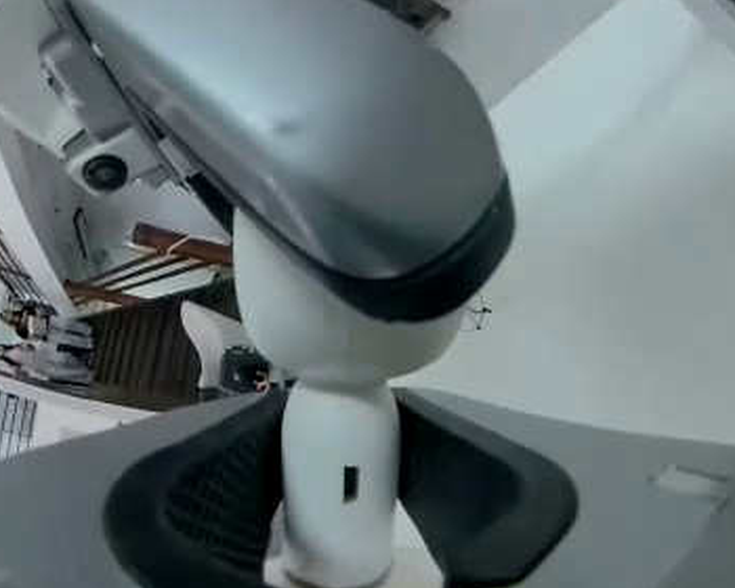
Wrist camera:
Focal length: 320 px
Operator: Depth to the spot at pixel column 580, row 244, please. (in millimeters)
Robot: Roughly 314 millimeters.
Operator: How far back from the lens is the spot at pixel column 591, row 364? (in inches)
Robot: That's 11.5 inches.
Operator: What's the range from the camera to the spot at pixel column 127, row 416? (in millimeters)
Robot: It's about 1842 millimeters away.
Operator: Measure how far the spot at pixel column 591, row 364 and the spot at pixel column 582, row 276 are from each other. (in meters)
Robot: Approximately 0.090 meters.
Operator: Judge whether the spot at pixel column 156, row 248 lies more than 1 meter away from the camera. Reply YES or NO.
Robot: YES
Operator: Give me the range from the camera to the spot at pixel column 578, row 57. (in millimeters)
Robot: Approximately 307 millimeters.
